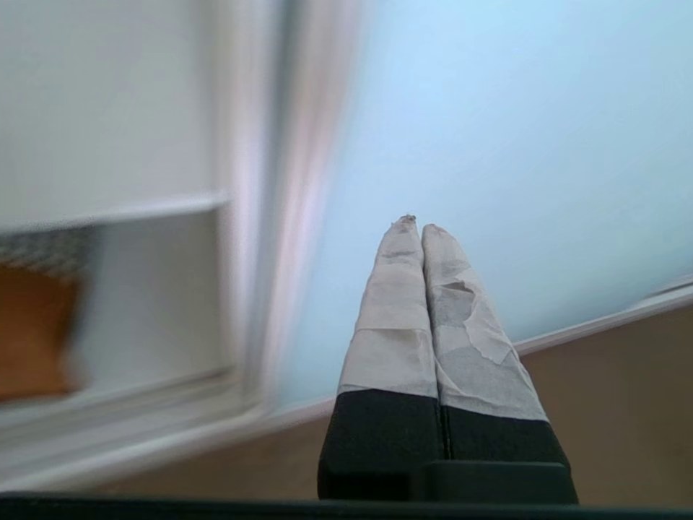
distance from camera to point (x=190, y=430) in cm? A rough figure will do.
76 cm
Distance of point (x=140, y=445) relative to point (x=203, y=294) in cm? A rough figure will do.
26 cm
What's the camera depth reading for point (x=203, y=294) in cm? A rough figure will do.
85 cm
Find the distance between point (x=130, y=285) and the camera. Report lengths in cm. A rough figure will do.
85 cm
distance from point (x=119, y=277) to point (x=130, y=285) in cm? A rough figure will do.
2 cm
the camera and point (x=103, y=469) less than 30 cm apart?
no
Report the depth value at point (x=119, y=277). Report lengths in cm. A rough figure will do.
84 cm
